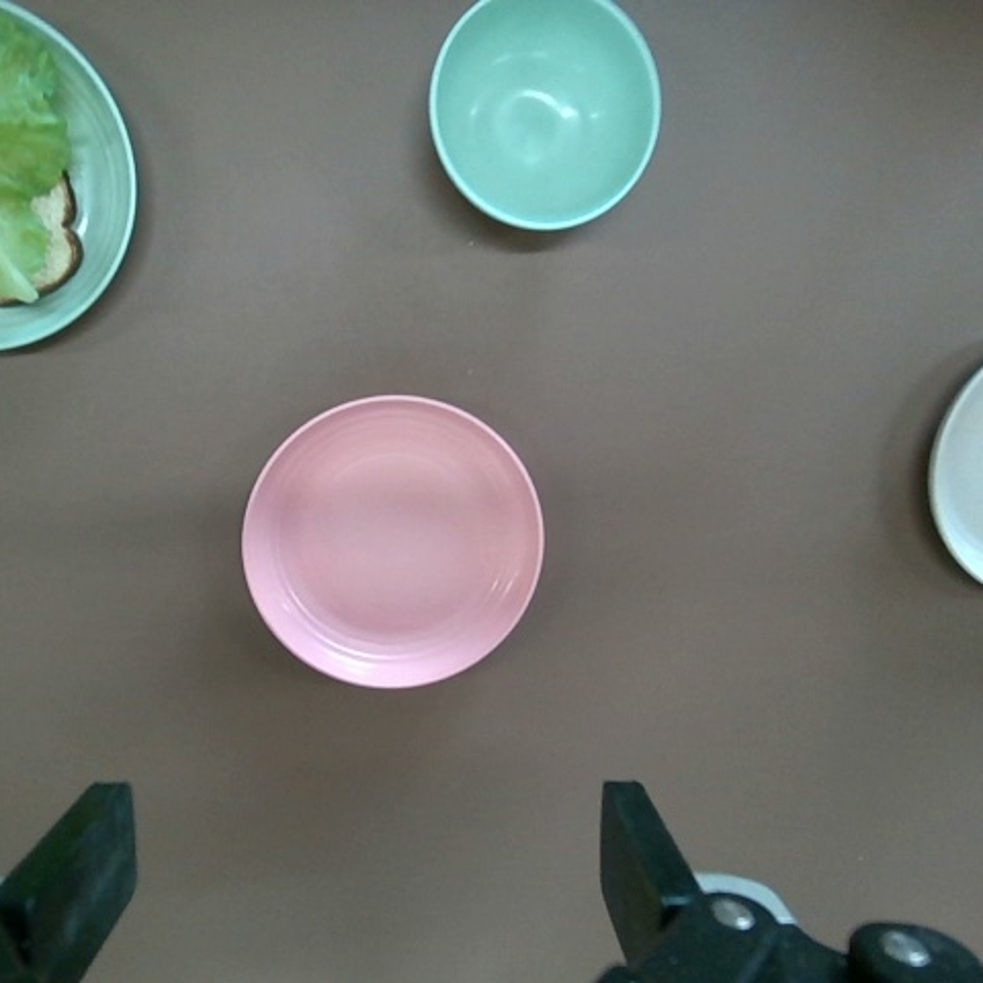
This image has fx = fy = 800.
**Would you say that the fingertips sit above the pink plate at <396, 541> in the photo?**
no

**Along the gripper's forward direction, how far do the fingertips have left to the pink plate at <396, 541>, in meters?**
0.384

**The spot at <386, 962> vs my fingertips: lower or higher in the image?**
lower

